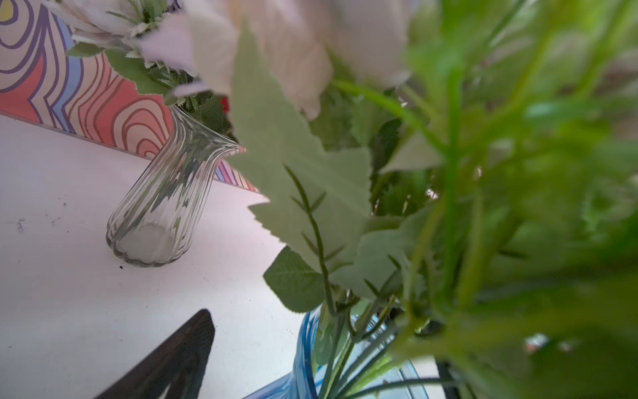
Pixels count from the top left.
the surface at <427, 317> distance to camera:
0.071 m
range to the surface at <193, 168>:
0.271 m
depth at the surface at <220, 362>:
0.281 m
estimated depth of the surface at <138, 144>:
0.480 m
the surface at <182, 194> camera distance:
0.282 m
which farther the surface at <163, 274> vs the surface at <67, 267>:
The surface at <163, 274>
